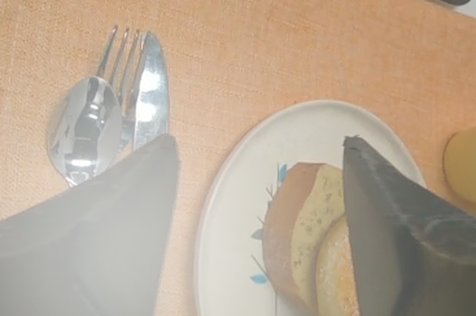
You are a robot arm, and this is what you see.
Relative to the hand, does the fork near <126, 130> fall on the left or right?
The fork near <126, 130>? left.
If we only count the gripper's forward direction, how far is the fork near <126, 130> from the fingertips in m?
The fork near <126, 130> is 0.072 m ahead.
